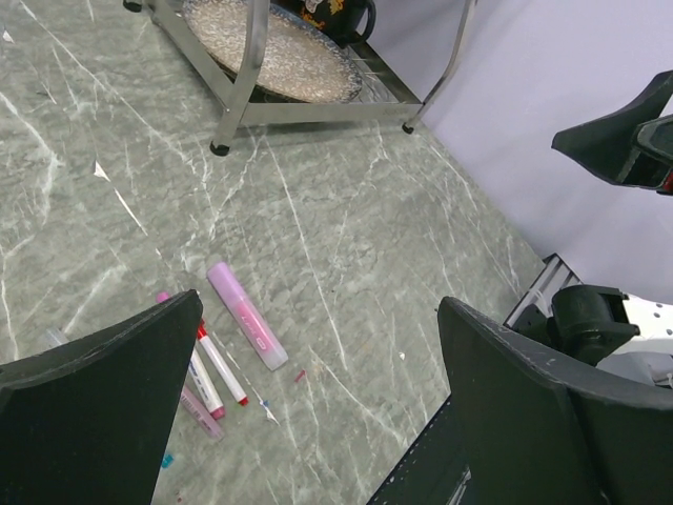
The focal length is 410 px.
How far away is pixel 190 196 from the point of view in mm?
457

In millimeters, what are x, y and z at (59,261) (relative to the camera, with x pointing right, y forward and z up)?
(-240, 355, -5)

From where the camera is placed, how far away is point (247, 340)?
0.403 m

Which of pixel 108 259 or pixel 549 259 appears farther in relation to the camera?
pixel 549 259

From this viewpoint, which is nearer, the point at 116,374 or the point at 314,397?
the point at 116,374

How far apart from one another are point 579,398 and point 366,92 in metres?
0.708

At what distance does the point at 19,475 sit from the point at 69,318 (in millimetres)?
317

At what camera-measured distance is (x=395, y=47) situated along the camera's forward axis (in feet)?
2.746

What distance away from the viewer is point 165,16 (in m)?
0.540

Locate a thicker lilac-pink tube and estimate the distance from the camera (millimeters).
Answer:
[247,315], 397 millimeters

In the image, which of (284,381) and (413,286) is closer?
(284,381)

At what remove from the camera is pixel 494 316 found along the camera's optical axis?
2.002ft

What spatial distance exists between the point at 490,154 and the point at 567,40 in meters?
0.218

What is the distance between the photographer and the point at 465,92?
785 millimetres

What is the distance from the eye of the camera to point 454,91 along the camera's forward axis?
0.797m

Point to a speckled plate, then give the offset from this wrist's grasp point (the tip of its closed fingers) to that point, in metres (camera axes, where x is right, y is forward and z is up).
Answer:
(276, 48), offset (-0.083, 0.468, 0.329)

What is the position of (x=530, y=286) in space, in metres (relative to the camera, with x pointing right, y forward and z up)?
(0.335, 0.702, -0.054)

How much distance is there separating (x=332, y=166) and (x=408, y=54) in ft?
1.268

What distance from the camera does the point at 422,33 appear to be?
79.3 centimetres
